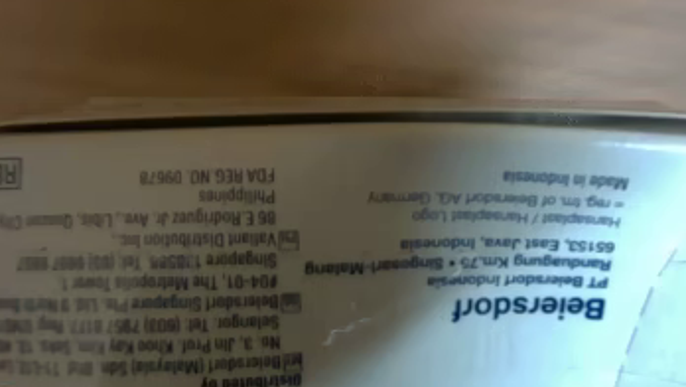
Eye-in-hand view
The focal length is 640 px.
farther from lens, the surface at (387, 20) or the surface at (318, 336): The surface at (387, 20).
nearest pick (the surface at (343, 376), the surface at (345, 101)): The surface at (343, 376).
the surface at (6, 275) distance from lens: 60 mm.
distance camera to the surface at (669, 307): 60 mm.
